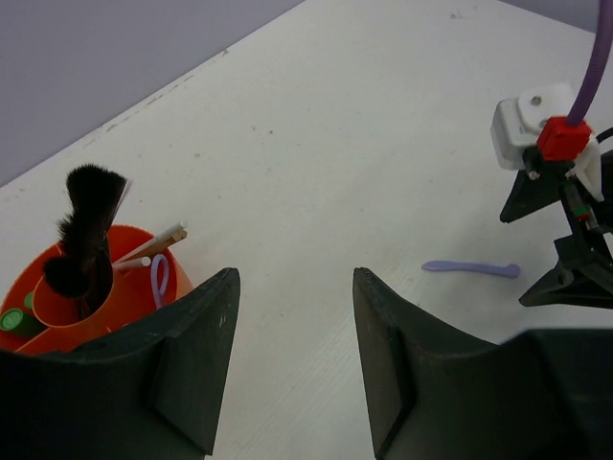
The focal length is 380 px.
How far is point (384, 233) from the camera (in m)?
0.441
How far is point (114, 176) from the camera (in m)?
0.254
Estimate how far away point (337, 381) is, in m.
0.356
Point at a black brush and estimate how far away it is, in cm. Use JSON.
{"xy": [79, 273], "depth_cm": 22.0}
